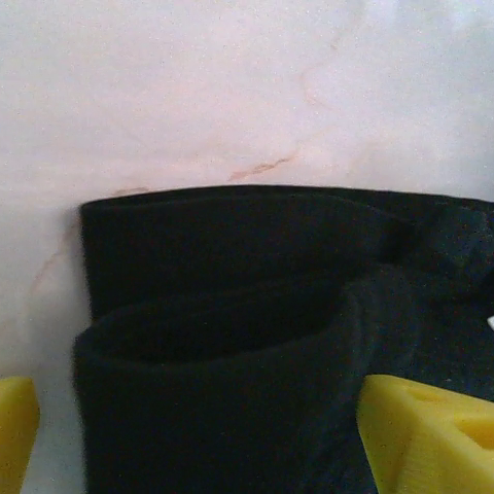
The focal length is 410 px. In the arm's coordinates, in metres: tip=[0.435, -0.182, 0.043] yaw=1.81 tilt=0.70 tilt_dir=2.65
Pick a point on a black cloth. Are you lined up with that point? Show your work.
Black cloth: pixel (248, 304)
Spot straight below the gripper: (158, 375)
Gap right in the picture: about 0.015 m
Gap up in the picture: about 0.020 m
Picture right, in the arm's axes = (cos(yaw), sin(yaw)) = (cos(1.81), sin(1.81)) = (-0.237, 0.972)
Picture up, in the arm's axes = (-sin(yaw), cos(yaw)) = (-0.972, -0.237)
Move = gap right * picture right + gap up * picture up = 0.015 * (-0.237, 0.972) + 0.020 * (-0.972, -0.237) = (-0.023, 0.010) m
Target = tip + move = (0.435, -0.182) + (-0.023, 0.010) = (0.412, -0.172) m
Distance to move = sqrt((-0.023)^2 + 0.010^2) = 0.025 m
Lined up (within 0.02 m)? 0.025 >= 0.02, so no
